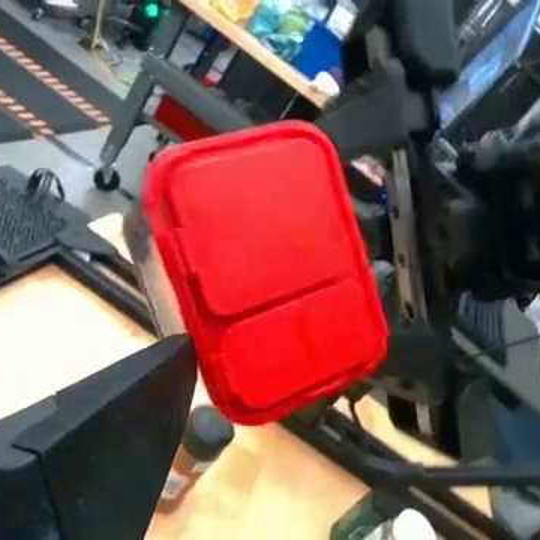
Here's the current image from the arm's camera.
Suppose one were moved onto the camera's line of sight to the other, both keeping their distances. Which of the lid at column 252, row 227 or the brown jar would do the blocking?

The lid

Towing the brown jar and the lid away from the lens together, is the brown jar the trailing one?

No

